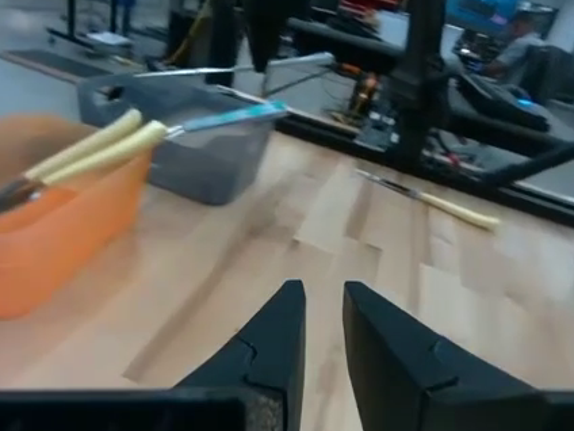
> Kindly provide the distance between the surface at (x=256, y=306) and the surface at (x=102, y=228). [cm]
~13.5 cm
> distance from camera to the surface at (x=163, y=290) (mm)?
~329 mm
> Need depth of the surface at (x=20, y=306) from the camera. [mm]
~270 mm
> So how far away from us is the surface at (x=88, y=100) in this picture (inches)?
~18.5 in
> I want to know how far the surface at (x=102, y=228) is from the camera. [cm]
~34.0 cm
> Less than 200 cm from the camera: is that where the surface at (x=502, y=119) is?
Yes
